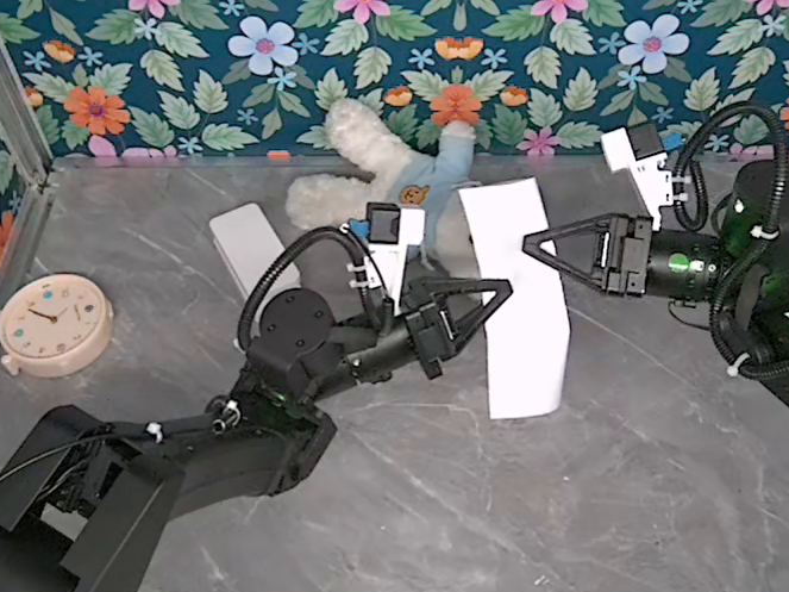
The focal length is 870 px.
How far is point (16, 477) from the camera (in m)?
0.497
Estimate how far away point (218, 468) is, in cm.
58.3
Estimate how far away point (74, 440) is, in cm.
50.3
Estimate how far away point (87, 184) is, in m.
1.217
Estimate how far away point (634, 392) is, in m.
1.005
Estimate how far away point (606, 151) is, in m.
0.722
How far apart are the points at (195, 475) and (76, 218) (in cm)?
70.2
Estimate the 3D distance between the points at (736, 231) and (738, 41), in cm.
56.4
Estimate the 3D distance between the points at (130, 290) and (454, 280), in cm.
51.1
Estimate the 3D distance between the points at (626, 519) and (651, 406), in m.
0.141
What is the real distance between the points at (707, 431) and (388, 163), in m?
0.494
